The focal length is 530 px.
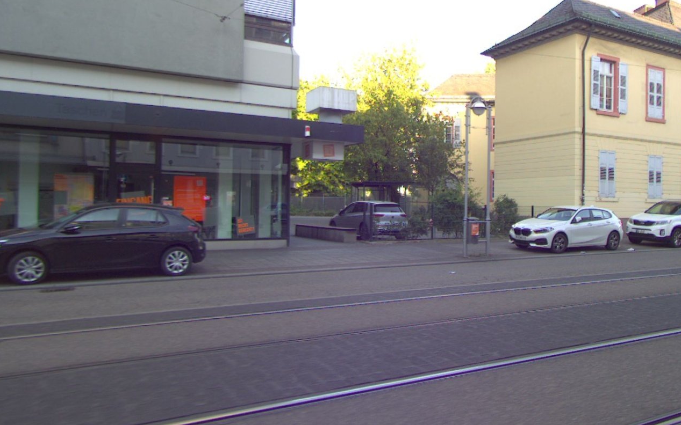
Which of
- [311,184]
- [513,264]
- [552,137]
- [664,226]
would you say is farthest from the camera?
[311,184]

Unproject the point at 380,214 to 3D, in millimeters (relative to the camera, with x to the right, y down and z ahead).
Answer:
(1506, 75, 19377)

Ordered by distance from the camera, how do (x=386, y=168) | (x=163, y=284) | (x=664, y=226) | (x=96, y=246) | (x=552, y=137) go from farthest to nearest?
(x=386, y=168), (x=552, y=137), (x=664, y=226), (x=96, y=246), (x=163, y=284)

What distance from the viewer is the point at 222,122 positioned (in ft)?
46.7

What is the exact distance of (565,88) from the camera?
2225 cm

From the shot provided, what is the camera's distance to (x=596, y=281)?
8.82 metres

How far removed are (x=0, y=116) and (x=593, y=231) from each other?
677 inches

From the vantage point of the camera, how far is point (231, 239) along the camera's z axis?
1640 centimetres

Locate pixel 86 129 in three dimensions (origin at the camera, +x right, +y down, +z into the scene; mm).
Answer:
(-6679, -2138, 14834)

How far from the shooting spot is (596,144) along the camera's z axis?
22.5m

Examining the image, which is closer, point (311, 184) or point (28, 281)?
point (28, 281)

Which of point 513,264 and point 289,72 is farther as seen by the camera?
point 289,72

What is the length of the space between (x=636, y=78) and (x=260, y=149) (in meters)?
18.0

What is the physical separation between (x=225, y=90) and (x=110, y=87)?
3.01 metres

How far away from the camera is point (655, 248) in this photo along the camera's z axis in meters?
17.1

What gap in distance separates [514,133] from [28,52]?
19664 mm

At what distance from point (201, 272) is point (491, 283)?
6041 millimetres

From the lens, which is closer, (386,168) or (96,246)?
(96,246)

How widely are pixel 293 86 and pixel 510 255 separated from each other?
8422mm

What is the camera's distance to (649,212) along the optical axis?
1898cm

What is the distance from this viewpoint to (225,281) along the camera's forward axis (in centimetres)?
1027

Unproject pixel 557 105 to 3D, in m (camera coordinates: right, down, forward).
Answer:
(9.72, -4.62, 22.65)

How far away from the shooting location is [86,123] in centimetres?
1437
